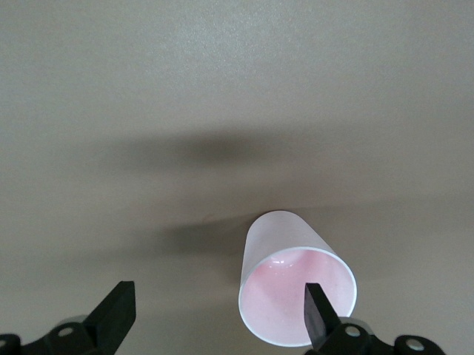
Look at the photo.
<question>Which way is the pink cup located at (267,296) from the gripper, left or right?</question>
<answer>right</answer>
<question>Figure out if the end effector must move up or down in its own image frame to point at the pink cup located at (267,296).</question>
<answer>down</answer>
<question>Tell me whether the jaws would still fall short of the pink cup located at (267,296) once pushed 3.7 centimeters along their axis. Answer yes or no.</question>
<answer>yes</answer>
